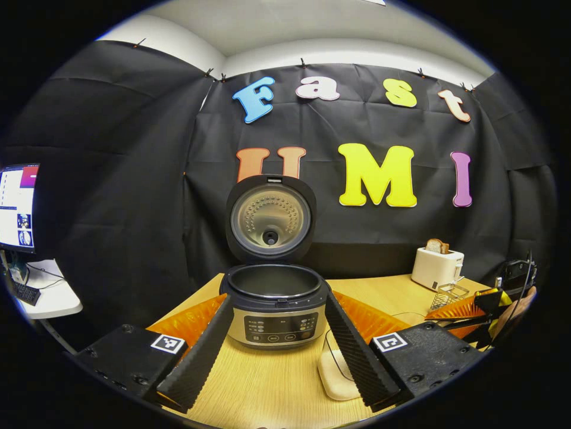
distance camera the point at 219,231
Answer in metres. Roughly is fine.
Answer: 0.78 metres
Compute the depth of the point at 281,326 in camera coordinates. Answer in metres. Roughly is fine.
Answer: 0.24 metres
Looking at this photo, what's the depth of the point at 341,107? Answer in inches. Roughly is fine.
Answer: 28 inches
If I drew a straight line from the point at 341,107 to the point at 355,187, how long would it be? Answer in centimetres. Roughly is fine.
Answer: 44 centimetres
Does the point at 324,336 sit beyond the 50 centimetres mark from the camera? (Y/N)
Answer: N
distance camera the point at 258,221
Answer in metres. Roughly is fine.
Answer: 0.43 metres
